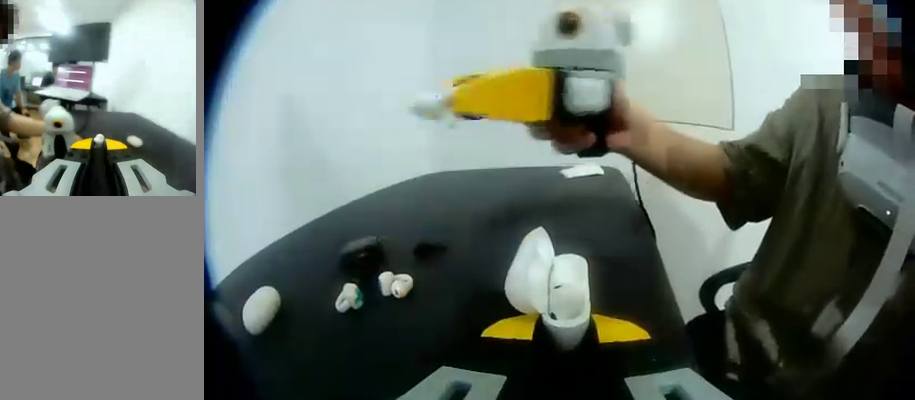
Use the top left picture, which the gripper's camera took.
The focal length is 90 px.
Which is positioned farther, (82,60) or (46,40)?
(46,40)

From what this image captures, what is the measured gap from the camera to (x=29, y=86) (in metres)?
1.534

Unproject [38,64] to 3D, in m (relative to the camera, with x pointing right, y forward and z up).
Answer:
(-1.750, 2.033, 0.990)

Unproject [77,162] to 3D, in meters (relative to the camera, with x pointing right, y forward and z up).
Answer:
(-0.016, 0.054, -0.050)

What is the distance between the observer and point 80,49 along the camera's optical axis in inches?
25.48

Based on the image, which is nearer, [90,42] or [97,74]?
[90,42]

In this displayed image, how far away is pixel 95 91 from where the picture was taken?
2120 millimetres

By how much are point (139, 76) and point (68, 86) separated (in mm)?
697

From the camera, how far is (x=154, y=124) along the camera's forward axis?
56.7 cm

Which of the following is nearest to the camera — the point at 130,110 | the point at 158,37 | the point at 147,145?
the point at 147,145

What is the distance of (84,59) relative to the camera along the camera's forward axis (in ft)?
2.146

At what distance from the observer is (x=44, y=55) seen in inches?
80.39

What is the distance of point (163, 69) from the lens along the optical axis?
53.4 cm

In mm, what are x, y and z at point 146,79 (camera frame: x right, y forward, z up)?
(446, 720, 173)

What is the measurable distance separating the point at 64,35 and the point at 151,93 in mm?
987

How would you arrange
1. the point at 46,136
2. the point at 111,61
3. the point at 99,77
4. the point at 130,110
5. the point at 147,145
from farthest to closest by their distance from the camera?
the point at 99,77, the point at 111,61, the point at 130,110, the point at 147,145, the point at 46,136

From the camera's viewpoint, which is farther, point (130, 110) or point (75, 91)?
point (130, 110)

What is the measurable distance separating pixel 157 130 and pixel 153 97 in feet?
0.944

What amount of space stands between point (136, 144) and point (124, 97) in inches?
31.33

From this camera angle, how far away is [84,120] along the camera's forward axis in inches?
19.14

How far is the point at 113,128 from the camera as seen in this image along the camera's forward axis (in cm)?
44.0

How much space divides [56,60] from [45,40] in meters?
2.213

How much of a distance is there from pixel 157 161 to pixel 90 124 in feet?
1.175
